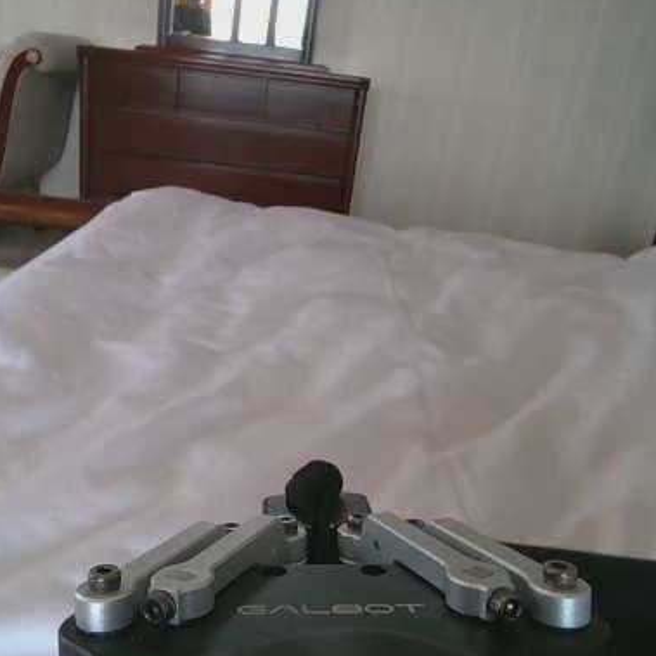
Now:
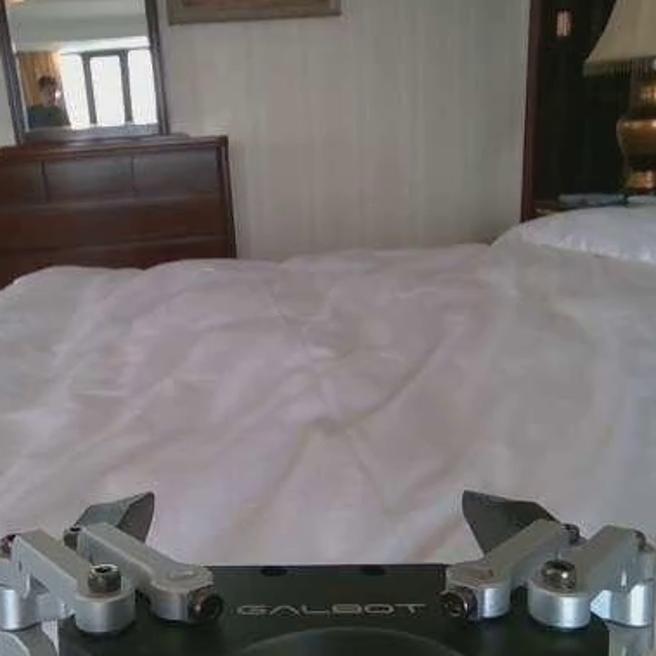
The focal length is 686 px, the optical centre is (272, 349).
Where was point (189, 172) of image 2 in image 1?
[322, 108]
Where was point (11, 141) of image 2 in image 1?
[152, 40]
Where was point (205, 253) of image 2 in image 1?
[323, 201]
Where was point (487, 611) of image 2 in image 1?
moved
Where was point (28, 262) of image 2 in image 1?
[144, 167]
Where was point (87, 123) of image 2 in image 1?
[228, 36]
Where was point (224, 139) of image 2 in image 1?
[365, 81]
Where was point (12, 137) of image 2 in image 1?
[154, 37]
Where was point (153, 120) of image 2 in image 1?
[296, 45]
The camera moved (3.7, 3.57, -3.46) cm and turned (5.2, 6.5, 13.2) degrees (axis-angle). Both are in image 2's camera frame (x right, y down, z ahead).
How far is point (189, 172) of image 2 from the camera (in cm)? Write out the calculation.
Same point in image 1: (322, 108)
Lens distortion: small
Corrected for the turn = (322, 108) rotated by (-5.2, -6.5, -13.2) degrees = (196, 179)
Disparity in x = 196 − 189 = 7 px, too small to triangulate
Depth by eye ≈ 285.5 cm
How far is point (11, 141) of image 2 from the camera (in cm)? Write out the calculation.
Same point in image 1: (152, 40)
Lens distortion: small
Corrected for the turn = (152, 40) rotated by (-5.2, -6.5, -13.2) degrees = (15, 147)
Disparity in y = 147 − 141 = 6 px, too small to triangulate
Depth by eye ≈ 314.8 cm
